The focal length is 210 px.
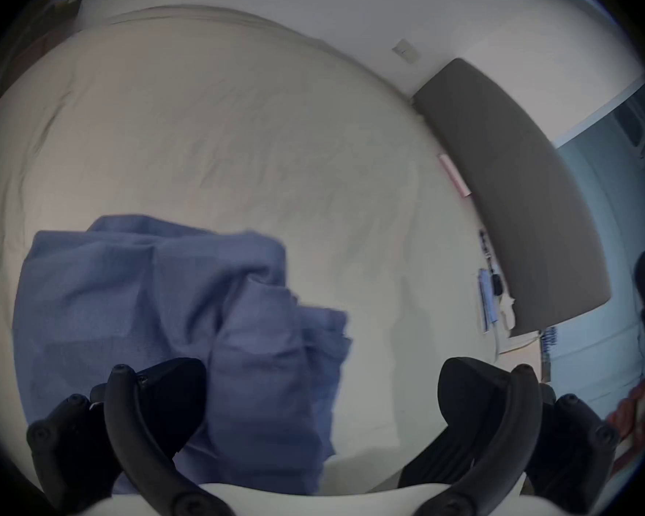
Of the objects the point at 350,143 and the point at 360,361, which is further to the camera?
the point at 350,143

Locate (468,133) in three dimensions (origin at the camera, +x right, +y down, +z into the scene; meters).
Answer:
(0.722, -0.618, 0.738)

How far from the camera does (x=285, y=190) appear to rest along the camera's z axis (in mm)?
204

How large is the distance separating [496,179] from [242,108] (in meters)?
0.98

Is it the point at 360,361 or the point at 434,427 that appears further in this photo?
the point at 434,427

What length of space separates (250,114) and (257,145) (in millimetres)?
61

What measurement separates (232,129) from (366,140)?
25.3 cm

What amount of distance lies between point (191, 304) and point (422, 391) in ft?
0.92

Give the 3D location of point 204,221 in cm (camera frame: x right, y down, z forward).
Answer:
(-9.5, -2.9, 14.8)

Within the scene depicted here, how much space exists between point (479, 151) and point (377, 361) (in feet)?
3.42

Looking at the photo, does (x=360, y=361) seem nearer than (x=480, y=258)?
Yes

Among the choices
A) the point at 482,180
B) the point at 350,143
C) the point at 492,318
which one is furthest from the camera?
the point at 482,180

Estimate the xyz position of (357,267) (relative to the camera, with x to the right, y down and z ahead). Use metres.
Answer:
(0.038, 0.010, 0.223)

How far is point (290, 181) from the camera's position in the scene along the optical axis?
8.35 inches

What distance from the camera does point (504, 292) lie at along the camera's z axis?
1.987ft

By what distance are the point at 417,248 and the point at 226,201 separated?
0.28 meters

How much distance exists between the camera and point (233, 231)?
0.525 feet

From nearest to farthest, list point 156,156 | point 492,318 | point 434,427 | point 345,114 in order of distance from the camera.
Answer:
1. point 156,156
2. point 434,427
3. point 345,114
4. point 492,318

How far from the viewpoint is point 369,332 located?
20.3 cm

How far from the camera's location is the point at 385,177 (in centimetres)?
33.1

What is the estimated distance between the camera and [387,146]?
395 millimetres

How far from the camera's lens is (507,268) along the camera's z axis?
0.62 metres

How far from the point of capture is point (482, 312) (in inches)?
16.24
